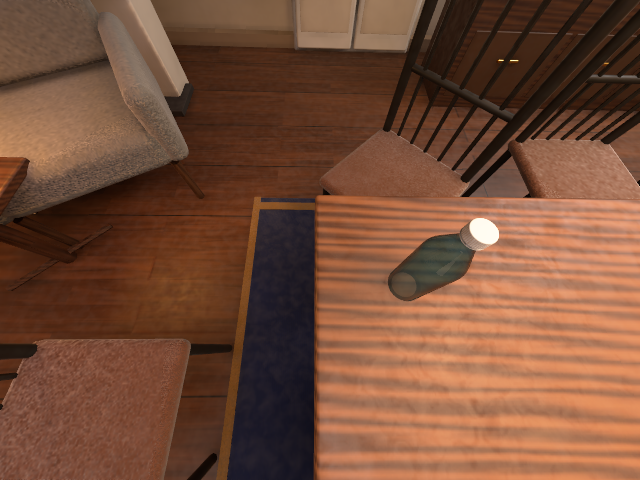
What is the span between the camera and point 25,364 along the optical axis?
62.9cm

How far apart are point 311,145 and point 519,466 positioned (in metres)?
1.687

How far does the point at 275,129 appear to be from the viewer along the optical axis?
66.97 inches

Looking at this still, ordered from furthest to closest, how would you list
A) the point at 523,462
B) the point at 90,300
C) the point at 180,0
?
the point at 180,0
the point at 90,300
the point at 523,462

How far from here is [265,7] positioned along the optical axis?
76.43 inches

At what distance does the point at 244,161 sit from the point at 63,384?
133.4 centimetres

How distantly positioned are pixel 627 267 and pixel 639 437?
321 millimetres

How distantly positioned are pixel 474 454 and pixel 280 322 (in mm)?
892

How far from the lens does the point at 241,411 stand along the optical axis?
980 mm

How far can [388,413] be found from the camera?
1.231ft

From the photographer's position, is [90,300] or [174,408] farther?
[90,300]

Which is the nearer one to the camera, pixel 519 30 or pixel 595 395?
pixel 595 395

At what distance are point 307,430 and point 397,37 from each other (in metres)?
2.832

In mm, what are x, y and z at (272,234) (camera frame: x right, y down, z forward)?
(-274, -32, 1330)

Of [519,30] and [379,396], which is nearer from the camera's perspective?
[379,396]

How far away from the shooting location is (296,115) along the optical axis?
5.807 feet

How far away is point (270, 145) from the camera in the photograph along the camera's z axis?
163.3cm

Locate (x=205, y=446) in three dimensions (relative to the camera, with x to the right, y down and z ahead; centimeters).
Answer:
(-46.6, 84.0, 93.8)

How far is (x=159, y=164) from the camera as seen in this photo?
3.610 feet

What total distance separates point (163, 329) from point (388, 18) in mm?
2683

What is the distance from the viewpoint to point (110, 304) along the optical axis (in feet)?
3.794

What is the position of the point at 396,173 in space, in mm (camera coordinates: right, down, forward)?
(313, -272, 944)

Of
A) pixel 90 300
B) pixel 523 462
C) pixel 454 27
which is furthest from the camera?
pixel 454 27
